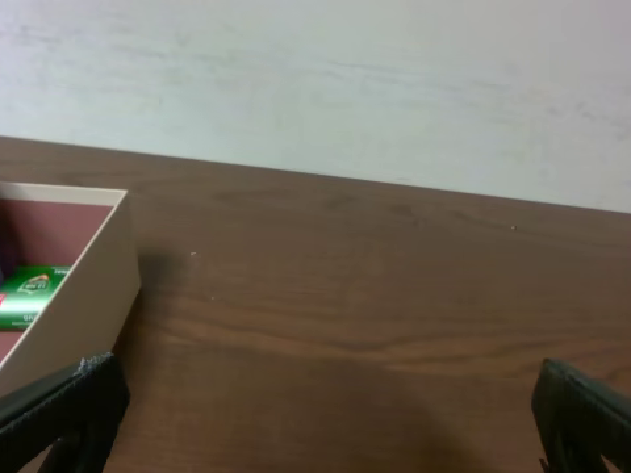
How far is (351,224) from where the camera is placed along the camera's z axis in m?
0.50

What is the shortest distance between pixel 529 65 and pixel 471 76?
7.0 centimetres

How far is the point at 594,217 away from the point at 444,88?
0.28 meters

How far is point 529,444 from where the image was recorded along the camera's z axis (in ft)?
0.90

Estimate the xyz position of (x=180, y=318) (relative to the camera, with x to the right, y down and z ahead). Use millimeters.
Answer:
(-108, 66, 343)

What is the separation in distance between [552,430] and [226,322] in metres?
0.29

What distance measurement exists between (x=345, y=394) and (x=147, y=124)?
1.575ft

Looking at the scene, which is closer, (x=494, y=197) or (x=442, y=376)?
(x=442, y=376)

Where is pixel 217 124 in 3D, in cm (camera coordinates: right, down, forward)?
(-13.5, -15.6, 59.2)

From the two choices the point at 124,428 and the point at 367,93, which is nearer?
the point at 124,428

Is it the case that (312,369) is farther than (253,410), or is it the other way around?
(312,369)

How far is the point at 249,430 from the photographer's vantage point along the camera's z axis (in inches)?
10.51

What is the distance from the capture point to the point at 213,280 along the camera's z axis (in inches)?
15.29

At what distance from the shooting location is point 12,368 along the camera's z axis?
0.19m

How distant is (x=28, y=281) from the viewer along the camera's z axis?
31.9 cm

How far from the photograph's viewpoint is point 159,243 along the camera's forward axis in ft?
1.42

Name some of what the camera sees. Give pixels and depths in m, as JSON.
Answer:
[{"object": "green packet", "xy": [25, 296], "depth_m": 0.307}]

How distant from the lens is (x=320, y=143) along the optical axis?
0.59 metres
